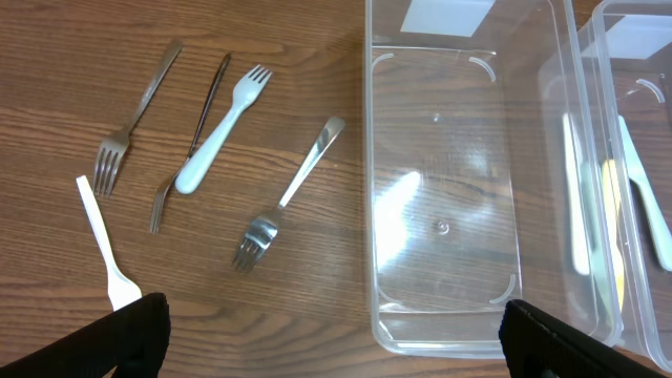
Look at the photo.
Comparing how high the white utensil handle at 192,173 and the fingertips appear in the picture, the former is higher.
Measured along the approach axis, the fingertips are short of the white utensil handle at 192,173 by 9 inches.
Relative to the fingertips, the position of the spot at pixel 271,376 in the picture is lower.
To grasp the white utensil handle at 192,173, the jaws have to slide left.
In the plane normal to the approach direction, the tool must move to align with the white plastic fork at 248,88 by 4 inches to the left and 0 inches up.
